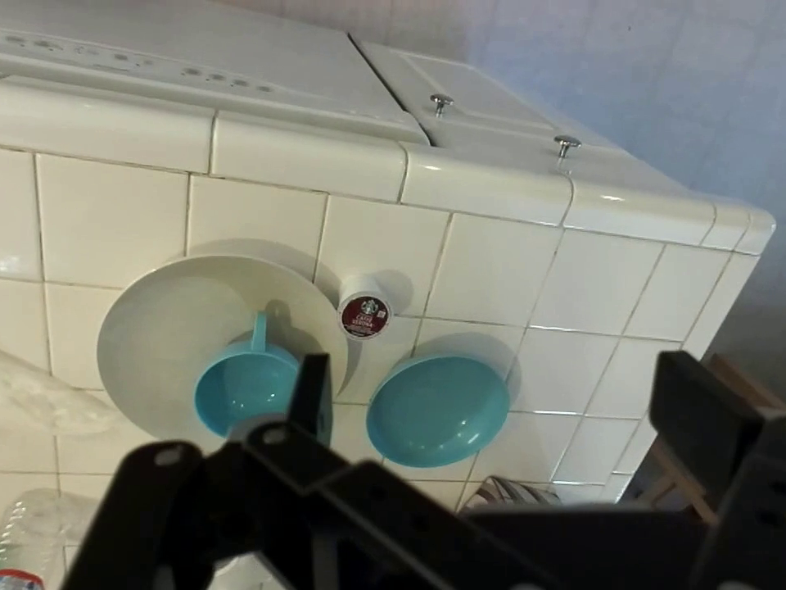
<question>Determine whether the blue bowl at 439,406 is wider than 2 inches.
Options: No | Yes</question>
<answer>Yes</answer>
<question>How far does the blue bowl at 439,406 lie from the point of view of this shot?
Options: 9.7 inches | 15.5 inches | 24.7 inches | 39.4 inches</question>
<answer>24.7 inches</answer>
